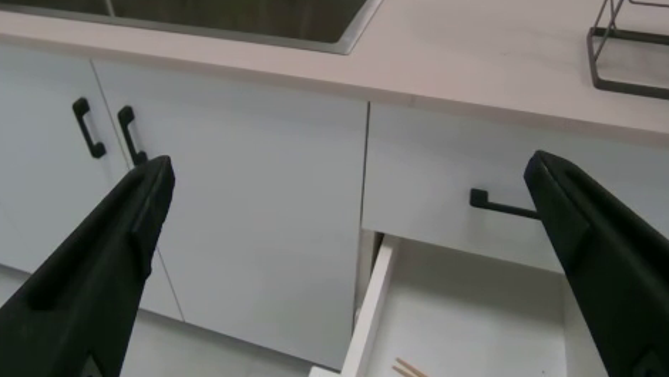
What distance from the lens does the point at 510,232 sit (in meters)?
0.586

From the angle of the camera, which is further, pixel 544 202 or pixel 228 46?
pixel 228 46

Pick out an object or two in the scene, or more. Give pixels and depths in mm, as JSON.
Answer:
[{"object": "open drawer", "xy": [478, 349], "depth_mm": 707}]

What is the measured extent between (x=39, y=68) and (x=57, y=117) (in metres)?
0.078

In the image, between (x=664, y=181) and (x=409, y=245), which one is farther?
(x=409, y=245)

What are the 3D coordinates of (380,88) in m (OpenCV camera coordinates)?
(0.048, -0.104, 0.494)

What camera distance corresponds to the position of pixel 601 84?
1.644ft

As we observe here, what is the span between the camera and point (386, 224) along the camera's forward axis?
2.080 feet

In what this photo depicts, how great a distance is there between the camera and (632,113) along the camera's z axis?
18.47 inches

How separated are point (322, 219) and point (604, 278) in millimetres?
567

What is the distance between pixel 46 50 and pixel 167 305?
1.785 feet

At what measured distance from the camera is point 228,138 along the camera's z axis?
2.006 ft

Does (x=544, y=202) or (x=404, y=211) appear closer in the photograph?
(x=544, y=202)

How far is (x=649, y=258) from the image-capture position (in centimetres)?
9.3

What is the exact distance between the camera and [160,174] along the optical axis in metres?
0.118

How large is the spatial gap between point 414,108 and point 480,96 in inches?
2.70

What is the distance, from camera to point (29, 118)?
2.296 feet

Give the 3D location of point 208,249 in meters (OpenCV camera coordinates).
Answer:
(-0.214, 0.104, 0.780)
